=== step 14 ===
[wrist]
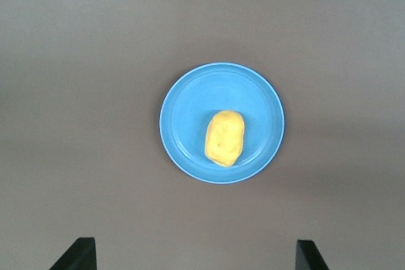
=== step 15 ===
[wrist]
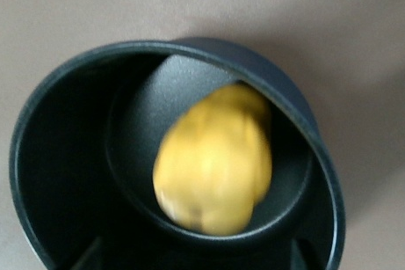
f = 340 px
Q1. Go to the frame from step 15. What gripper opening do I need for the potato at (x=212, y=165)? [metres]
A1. 0.062

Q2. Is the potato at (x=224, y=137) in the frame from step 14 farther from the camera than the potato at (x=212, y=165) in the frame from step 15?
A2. yes

